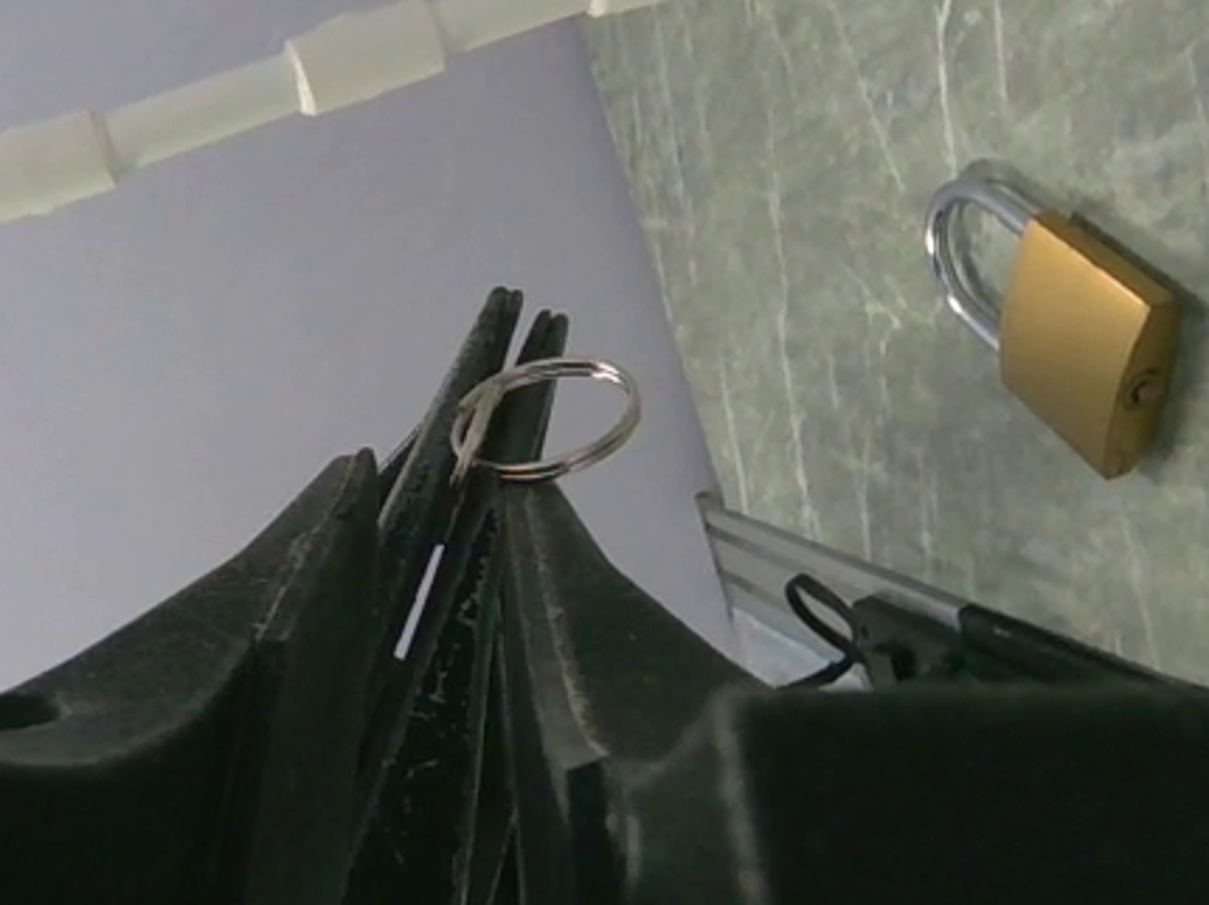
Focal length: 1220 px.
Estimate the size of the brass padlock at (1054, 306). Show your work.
True span ≈ 10.1 cm
Edges: (934, 195), (1163, 407)
Span in pixels = √((1163 − 934)² + (407 − 195)²) = 312 px
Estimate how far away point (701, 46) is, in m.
0.571
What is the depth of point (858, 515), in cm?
56.8
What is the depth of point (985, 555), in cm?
46.7
